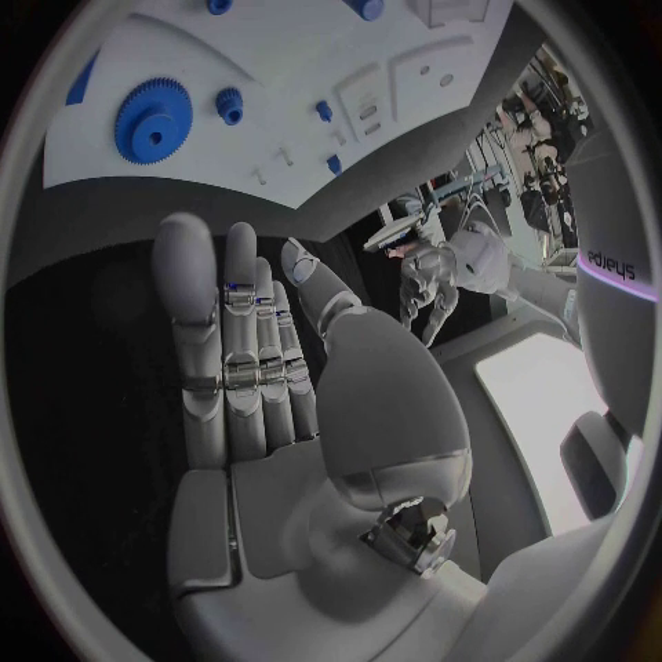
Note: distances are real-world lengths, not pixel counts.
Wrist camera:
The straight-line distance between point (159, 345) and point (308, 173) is 39.7 cm.
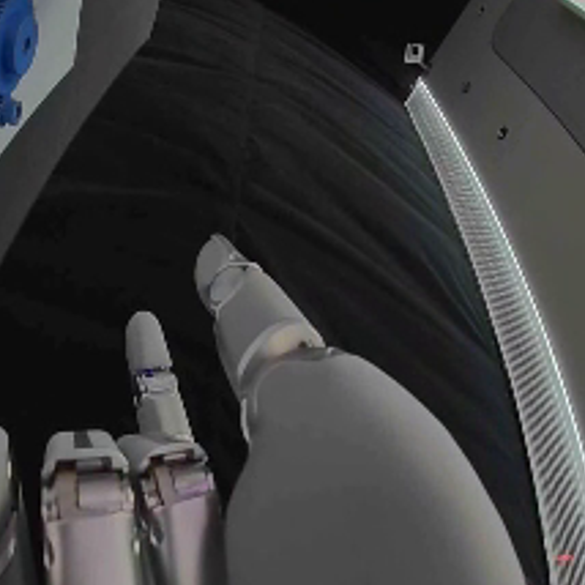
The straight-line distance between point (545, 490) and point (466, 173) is 151.5 cm.
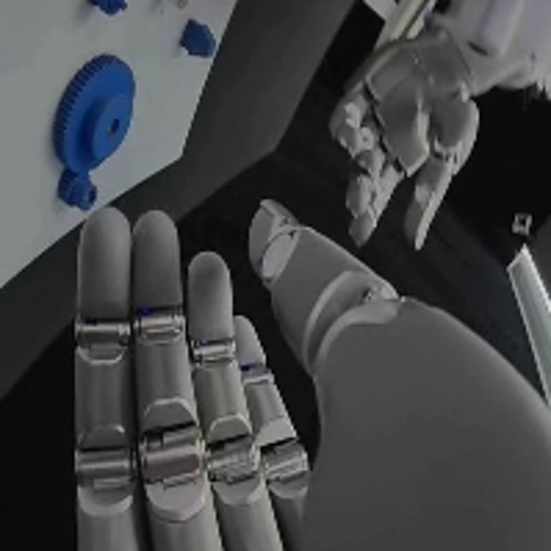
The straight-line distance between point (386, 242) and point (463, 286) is 63.5 cm.
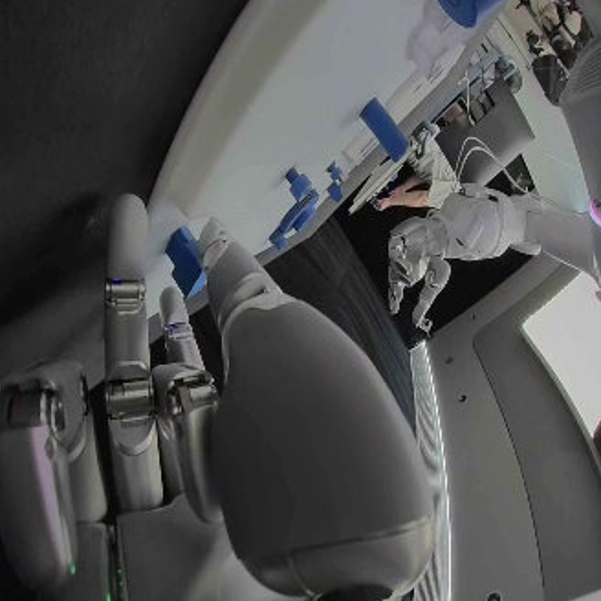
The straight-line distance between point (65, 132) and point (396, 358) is 265.8 cm.
